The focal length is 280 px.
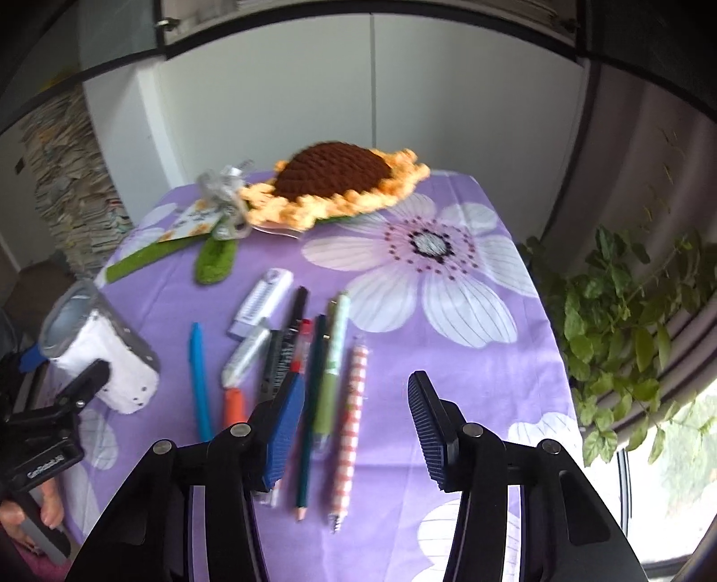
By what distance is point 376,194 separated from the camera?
0.776ft

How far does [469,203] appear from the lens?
337 millimetres

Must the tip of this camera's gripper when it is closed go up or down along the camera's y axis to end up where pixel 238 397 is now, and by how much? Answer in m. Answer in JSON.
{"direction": "down", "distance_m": 0.026}

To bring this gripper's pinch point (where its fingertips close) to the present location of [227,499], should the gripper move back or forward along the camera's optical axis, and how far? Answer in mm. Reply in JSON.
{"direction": "back", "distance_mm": 81}

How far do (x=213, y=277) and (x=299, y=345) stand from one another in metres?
0.113

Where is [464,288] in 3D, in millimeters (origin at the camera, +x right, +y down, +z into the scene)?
(100, -17, 243)

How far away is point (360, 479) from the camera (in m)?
0.146

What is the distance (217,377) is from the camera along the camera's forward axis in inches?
7.49

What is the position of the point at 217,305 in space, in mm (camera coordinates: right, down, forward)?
(-131, 0, 237)

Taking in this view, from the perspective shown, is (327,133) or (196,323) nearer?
(196,323)

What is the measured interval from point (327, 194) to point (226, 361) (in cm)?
17.4

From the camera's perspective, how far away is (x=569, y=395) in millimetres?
167

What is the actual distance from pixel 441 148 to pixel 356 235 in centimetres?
44.2

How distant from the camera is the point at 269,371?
0.186 m

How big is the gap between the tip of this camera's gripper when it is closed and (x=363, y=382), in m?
0.062

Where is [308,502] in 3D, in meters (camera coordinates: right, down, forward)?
(-0.029, 0.120, 0.136)

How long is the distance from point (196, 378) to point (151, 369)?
43 mm

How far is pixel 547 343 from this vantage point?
0.199 m

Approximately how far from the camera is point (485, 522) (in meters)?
0.039

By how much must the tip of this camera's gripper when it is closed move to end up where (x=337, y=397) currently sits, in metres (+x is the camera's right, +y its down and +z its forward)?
(-0.014, 0.025, 0.051)

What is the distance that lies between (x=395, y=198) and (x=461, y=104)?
45.5 centimetres

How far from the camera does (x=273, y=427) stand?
0.079m

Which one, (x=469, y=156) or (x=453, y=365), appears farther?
(x=469, y=156)

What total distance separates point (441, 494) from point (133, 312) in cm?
33.5

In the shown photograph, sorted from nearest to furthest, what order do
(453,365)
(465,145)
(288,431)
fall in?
1. (288,431)
2. (453,365)
3. (465,145)

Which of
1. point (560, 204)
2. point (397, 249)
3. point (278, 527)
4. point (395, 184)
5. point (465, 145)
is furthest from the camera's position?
point (560, 204)
